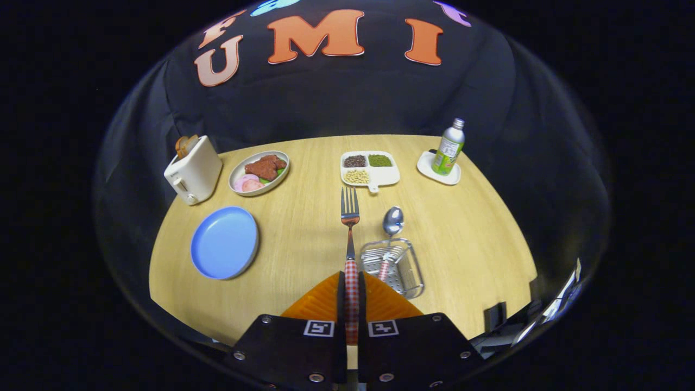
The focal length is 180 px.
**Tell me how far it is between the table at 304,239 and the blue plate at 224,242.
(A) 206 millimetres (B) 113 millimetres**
A

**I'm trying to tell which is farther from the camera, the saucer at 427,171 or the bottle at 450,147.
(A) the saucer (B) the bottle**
A

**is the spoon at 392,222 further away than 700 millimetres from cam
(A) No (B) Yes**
A

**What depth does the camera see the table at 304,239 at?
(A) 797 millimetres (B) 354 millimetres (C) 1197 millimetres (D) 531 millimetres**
B

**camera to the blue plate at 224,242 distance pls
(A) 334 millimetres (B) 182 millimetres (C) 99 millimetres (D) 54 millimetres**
A

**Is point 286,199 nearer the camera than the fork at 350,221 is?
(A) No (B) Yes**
A

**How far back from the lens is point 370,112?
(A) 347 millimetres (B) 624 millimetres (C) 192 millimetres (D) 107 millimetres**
B

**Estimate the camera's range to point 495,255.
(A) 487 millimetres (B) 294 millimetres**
B

